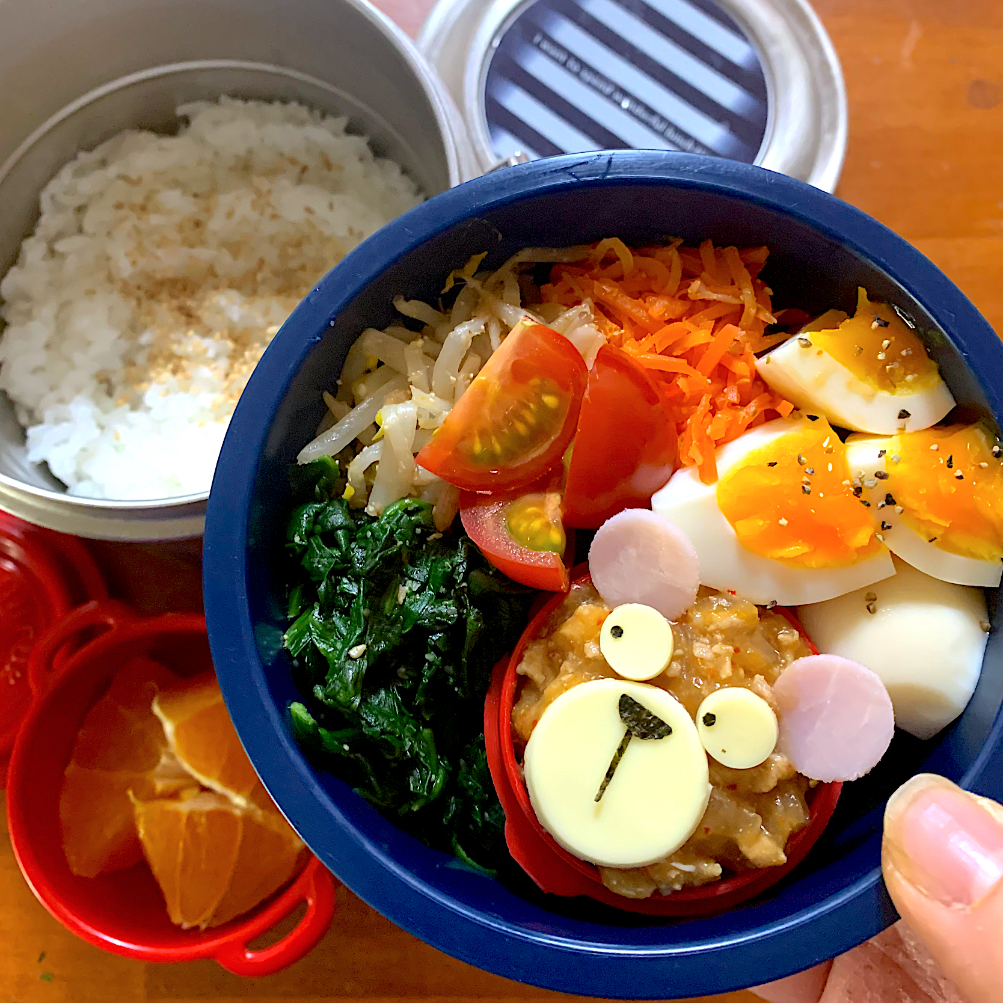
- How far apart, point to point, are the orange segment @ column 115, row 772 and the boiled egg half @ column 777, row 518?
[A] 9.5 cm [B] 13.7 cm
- [B]
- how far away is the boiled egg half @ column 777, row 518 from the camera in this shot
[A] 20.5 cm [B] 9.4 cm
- [A]
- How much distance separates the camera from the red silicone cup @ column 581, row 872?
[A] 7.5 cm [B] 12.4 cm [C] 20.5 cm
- [C]
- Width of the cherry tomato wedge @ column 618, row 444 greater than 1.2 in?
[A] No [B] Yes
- [A]
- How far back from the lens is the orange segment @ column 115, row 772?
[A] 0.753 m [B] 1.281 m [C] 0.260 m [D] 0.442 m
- [C]
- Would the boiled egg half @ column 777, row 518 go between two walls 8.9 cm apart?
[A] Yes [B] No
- [A]
